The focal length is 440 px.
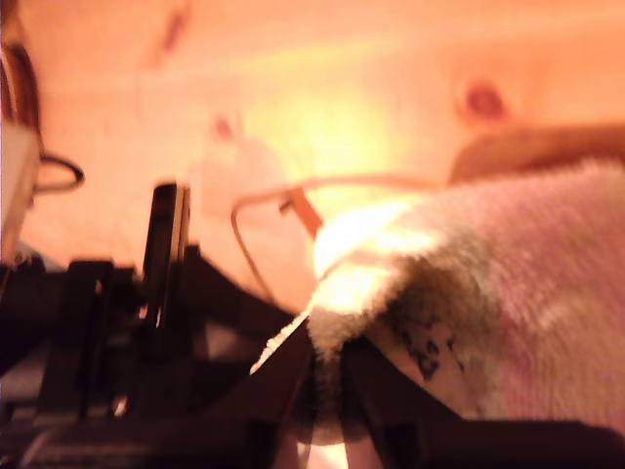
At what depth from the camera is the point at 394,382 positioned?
0.091 metres

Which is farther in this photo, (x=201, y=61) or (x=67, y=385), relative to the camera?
(x=201, y=61)

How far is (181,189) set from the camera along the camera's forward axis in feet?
0.699

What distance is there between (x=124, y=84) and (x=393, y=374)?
33.7cm

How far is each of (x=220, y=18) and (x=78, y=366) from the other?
8.09 inches

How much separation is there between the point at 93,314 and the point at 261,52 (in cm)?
15.8

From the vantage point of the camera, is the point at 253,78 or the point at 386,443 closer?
the point at 386,443

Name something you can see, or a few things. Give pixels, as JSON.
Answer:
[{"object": "towel", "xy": [527, 292]}]

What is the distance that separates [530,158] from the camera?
15.1cm

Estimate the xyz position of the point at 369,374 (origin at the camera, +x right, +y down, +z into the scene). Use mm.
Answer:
(11, 30, 94)

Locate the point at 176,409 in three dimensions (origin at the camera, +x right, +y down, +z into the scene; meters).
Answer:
(-0.046, 0.056, 0.143)

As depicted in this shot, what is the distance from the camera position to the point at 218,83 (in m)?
0.267

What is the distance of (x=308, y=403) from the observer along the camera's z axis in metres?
0.103

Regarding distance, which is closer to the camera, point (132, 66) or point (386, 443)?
point (386, 443)

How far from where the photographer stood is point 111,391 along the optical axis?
145 mm

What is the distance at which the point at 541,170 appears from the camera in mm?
149

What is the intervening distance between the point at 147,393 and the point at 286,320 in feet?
0.192

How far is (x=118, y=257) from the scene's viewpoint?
0.377 meters
